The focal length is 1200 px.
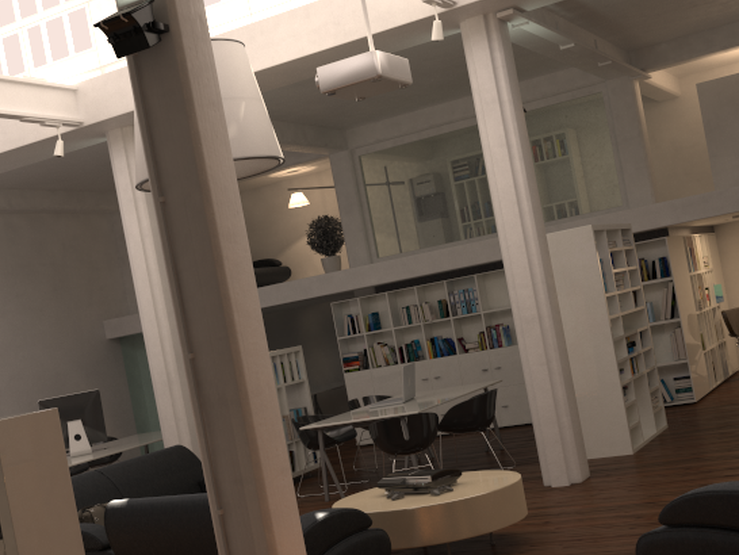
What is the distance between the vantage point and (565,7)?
48.7ft

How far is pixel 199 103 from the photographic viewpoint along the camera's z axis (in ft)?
23.4

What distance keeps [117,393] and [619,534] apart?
44.9 feet

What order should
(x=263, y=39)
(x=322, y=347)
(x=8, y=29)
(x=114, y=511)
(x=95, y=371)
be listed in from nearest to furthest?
(x=114, y=511) < (x=263, y=39) < (x=8, y=29) < (x=95, y=371) < (x=322, y=347)

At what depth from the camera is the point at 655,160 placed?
73.8 feet

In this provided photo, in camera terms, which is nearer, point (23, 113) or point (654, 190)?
point (23, 113)

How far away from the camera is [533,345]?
41.9ft

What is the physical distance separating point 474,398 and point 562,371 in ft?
5.43

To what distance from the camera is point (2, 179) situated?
61.1ft

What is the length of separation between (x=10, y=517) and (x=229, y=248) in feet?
6.64

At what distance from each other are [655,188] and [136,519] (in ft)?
41.0

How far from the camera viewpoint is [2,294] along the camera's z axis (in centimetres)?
1952

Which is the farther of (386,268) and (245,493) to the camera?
(386,268)

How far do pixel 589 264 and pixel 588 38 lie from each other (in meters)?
3.74

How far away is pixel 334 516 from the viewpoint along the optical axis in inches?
327

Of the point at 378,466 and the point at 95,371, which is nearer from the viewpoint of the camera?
the point at 378,466

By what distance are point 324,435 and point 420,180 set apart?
6476 millimetres

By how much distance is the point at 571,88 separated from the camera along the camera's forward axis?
19.1 meters

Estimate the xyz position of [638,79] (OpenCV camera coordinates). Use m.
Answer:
(4.02, -2.97, 18.79)

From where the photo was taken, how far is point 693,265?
65.4 feet

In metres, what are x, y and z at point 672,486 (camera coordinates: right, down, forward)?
(2.87, 2.00, 11.61)

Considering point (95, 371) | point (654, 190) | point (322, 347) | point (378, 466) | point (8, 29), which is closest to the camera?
point (8, 29)

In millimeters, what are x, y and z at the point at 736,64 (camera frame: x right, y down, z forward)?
(6354, -3680, 21862)
